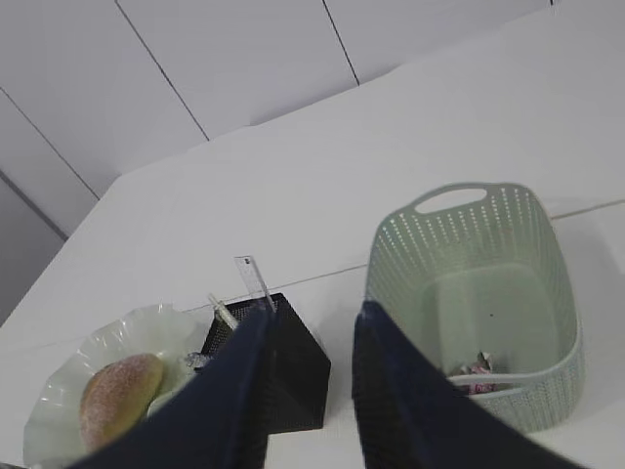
Comparing pixel x=194, y=109 and pixel x=545, y=92, the smaller distance from the camera belongs to pixel x=545, y=92.
From the viewpoint of this photo, pixel x=187, y=196 is 1004mm away.
Measured in 3D, the distance from pixel x=187, y=196 to pixel x=172, y=235 is 139mm.
